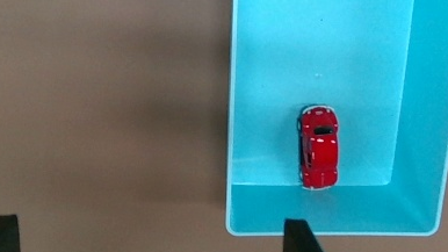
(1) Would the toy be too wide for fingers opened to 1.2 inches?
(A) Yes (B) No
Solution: A
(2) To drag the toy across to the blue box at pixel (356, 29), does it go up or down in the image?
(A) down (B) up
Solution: B
